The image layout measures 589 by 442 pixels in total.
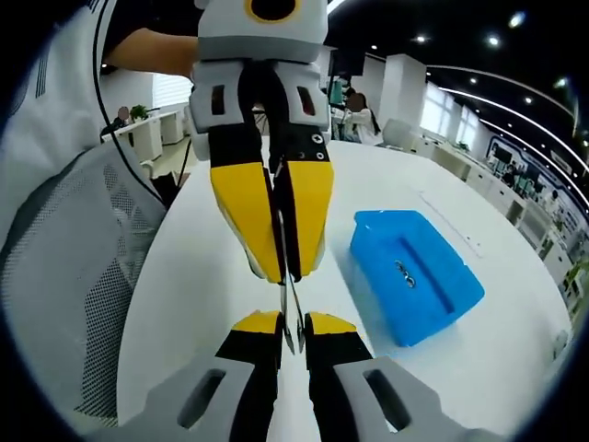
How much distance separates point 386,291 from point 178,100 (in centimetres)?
505.9

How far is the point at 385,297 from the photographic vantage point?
6.97 inches

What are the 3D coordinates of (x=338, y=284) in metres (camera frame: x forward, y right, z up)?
(0.207, 0.047, -0.065)

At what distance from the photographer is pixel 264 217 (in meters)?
0.073

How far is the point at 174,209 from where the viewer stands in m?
0.284

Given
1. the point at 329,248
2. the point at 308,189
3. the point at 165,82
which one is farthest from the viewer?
the point at 165,82

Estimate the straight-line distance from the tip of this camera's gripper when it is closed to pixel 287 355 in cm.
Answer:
5.2

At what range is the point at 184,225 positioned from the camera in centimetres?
25.6

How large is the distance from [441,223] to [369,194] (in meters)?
0.182

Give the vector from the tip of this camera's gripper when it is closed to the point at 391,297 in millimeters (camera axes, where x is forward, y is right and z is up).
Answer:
(42, 90, -10)

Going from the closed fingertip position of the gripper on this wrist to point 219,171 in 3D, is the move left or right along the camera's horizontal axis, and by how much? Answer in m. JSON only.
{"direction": "left", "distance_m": 0.034}

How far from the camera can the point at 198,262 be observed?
0.677ft

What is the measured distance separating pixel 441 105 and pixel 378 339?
6232 mm

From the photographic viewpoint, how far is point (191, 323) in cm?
14.7

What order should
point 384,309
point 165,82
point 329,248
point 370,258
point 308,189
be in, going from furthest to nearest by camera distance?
point 165,82
point 329,248
point 370,258
point 384,309
point 308,189

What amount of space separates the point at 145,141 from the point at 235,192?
3.622 meters

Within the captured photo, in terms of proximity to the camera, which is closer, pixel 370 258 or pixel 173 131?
pixel 370 258

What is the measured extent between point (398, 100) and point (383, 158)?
151.76 inches

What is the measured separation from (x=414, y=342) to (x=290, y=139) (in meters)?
0.189

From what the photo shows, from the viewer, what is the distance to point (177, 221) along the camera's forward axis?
0.854 ft

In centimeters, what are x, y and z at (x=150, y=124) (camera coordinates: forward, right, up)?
(218.3, -237.0, 163.7)

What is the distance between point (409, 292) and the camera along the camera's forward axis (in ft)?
0.468

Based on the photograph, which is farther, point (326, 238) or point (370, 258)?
point (326, 238)

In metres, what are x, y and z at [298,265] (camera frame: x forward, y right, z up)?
(0.076, 0.001, -0.016)

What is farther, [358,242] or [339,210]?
[339,210]

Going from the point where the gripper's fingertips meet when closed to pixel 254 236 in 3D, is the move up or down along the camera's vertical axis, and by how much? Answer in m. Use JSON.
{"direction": "up", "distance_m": 0.058}

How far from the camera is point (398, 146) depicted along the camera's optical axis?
2004 mm
